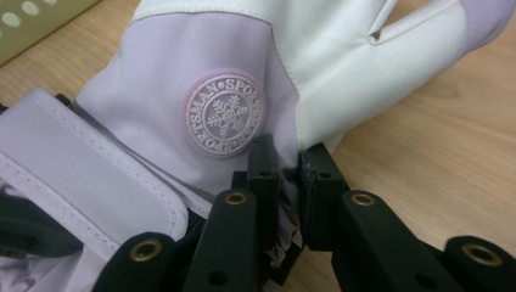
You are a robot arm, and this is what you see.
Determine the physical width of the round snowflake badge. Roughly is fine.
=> approximately 3cm
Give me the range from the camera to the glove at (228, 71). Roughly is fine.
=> approximately 9cm
